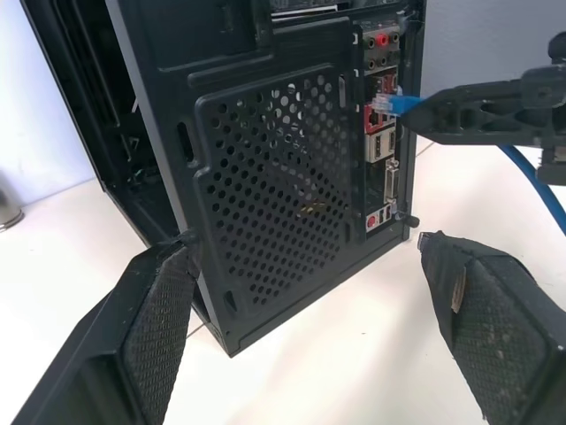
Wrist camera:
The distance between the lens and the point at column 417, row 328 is 23.1 cm.
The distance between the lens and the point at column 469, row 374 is 7.6 cm.
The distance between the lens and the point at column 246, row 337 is 23.1 cm.
